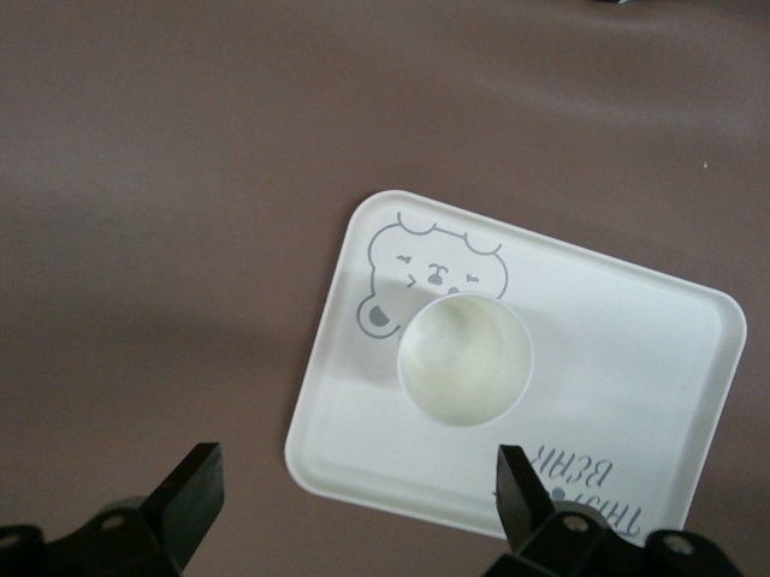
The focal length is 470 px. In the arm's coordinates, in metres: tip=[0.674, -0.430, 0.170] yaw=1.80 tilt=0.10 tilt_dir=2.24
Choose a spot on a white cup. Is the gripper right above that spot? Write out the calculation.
White cup: at (463, 361)
Spot straight below the gripper: (354, 370)
Error right in the image ~ 0.080 m
Error up in the image ~ 0.004 m
Image right, in the arm's axes = (cos(yaw), sin(yaw)) = (cos(1.80), sin(1.80)) = (-0.227, 0.974)
Image up, in the arm's axes = (-sin(yaw), cos(yaw)) = (-0.974, -0.227)
Move = error right * image right + error up * image up = 0.080 * (-0.227, 0.974) + 0.004 * (-0.974, -0.227) = (-0.022, 0.077) m
Target = tip + move = (0.674, -0.430) + (-0.022, 0.077) = (0.652, -0.353) m
Length of the move = sqrt((-0.022)**2 + 0.077**2) = 0.080 m
Lined up (within 0.02 m)? 0.080 >= 0.02, so no
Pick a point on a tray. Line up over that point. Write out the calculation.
Tray: at (638, 345)
Spot straight below the gripper: (354, 370)
Error right in the image ~ 0.214 m
Error up in the image ~ 0.011 m
Image right, in the arm's axes = (cos(yaw), sin(yaw)) = (cos(1.80), sin(1.80)) = (-0.227, 0.974)
Image up, in the arm's axes = (-sin(yaw), cos(yaw)) = (-0.974, -0.227)
Move = error right * image right + error up * image up = 0.214 * (-0.227, 0.974) + 0.011 * (-0.974, -0.227) = (-0.059, 0.206) m
Target = tip + move = (0.674, -0.430) + (-0.059, 0.206) = (0.615, -0.224) m
Length of the move = sqrt((-0.059)**2 + 0.206**2) = 0.214 m
Already lined up (within 0.02 m)? 0.214 >= 0.02, so no
